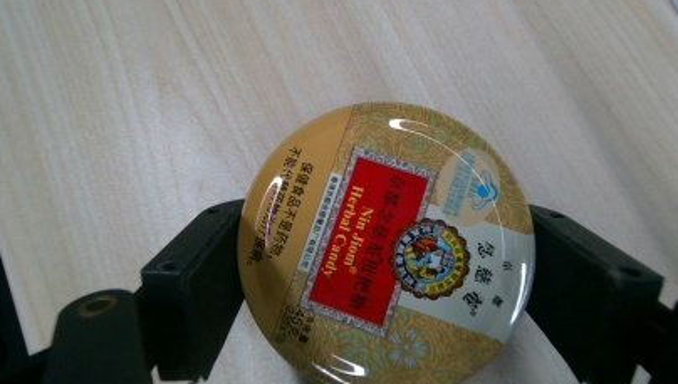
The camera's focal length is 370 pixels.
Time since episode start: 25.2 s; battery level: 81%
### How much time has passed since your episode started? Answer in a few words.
25.2 seconds

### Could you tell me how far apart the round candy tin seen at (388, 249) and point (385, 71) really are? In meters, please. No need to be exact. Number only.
0.07

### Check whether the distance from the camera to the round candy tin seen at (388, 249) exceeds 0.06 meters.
Yes

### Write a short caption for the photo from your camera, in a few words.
Gripper holding a herbal candy tin

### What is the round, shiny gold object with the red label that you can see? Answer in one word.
Tin

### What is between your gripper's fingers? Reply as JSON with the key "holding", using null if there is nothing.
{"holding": "round herbal candy tin"}

